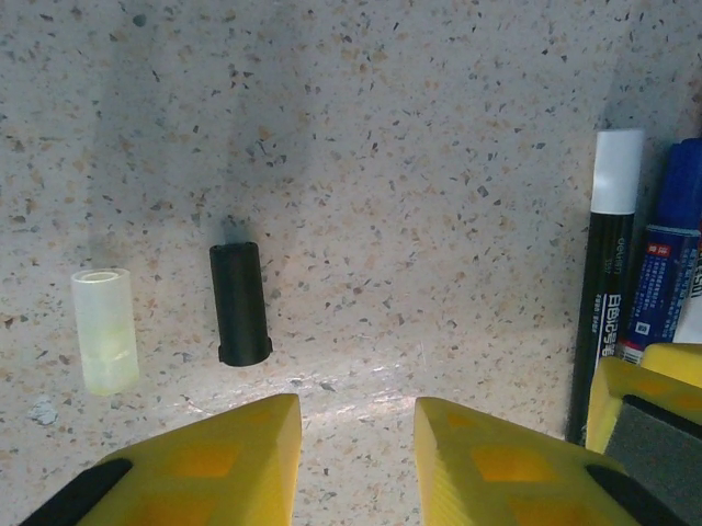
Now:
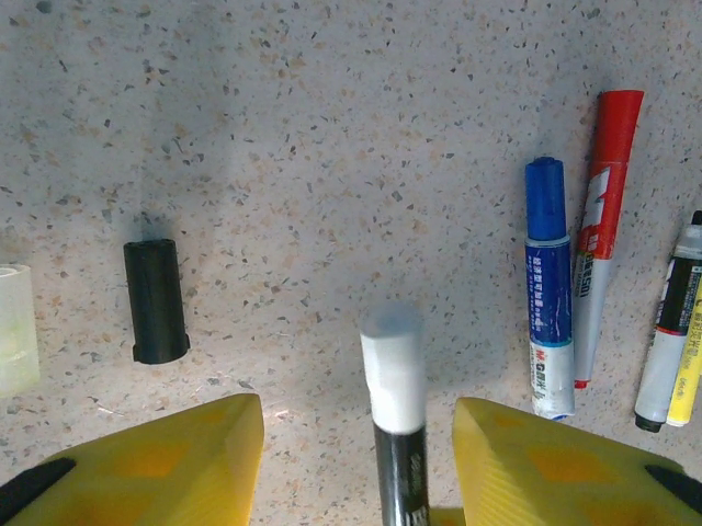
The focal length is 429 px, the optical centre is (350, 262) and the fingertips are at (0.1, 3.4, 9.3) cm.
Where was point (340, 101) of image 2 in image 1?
[423, 93]
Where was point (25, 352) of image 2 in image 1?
[127, 352]
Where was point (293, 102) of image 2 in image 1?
[375, 97]
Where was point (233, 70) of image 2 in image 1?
[314, 68]
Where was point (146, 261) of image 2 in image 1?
[229, 264]
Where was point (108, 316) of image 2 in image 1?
[197, 317]
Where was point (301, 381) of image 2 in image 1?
[382, 385]
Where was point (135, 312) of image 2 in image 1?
[220, 314]
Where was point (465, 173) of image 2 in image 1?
[557, 164]
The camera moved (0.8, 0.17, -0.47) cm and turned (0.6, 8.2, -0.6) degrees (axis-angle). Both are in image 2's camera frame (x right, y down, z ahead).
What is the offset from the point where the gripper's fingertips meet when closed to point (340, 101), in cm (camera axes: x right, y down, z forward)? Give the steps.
Match in image 1: (423, 93)
Lens distortion: small
Without the rotation = (423, 93) rotated by (-0.6, -8.2, 0.6) degrees = (362, 101)
Parallax in x = 362 − 340 = 22 px
Pixels from centre = 362 − 350 = 12 px
Depth = (focal length × move right − pixels from centre × move ahead) / parallax = (429 × 0.8 − 12 × (-0.47)) / 22 = (343.2 − (-5.64)) / 22 = 348.84 / 22 = 15.9 cm
Right of the camera = (x − centre x) × depth / focal length = (340 − 350) × 15.9 / 429 = -0.4 cm
Down from the camera = (y − centre y) × depth / focal length = (101 − 262) × 15.9 / 429 = -6.0 cm
Offset = (right, down, depth) − fingertips = (-0.4, -6.0, 15.9) − (0.1, 3.4, 9.3) = (-0.5, -9.4, 6.6) cm
Would closing now pinch that exact spot? no
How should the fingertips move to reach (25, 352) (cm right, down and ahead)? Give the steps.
Match in image 1: (127, 352)
Lens distortion: small, but there's too little parallax to triangulate reliably
Depth ≈ 12.1 cm
Right of the camera = (x − centre x) × depth / focal length = (25 − 350) × 12.1 / 429 = -9.2 cm
Down from the camera = (y − centre y) × depth / focal length = (352 − 262) × 12.1 / 429 = 2.5 cm
Offset = (right, down, depth) − fingertips = (-9.2, 2.5, 12.1) − (0.1, 3.4, 9.3) = (-9.3, -0.9, 2.8) cm
Would closing now pinch that exact spot? no
